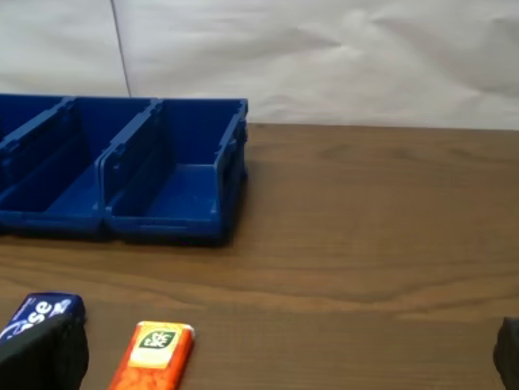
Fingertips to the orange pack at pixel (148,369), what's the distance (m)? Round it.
0.20
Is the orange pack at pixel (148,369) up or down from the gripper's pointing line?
down
